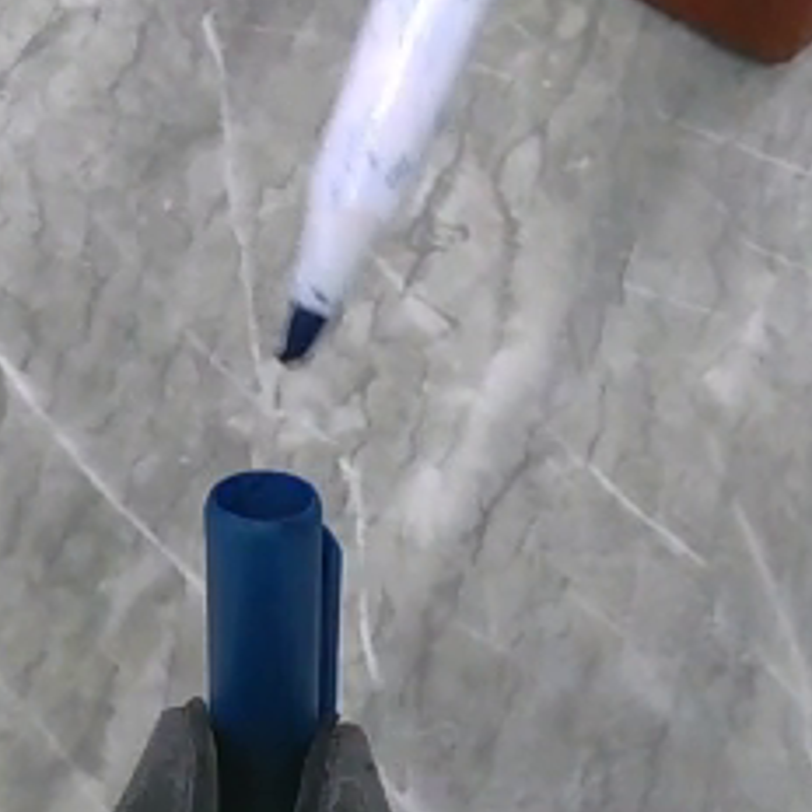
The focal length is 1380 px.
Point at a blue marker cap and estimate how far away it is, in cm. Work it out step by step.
Position in the image: (267, 547)
Endpoints: (208, 667), (334, 664)
Apparent size = √((334 - 208)² + (667 - 664)²) = 126 px
True size ≈ 1.2 cm
Distance = focal length × true size / apparent size = 1380 × 1.2 / 126 = 13.1 cm
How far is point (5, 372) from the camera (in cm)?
27.2
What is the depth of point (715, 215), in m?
0.297
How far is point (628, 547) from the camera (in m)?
0.275
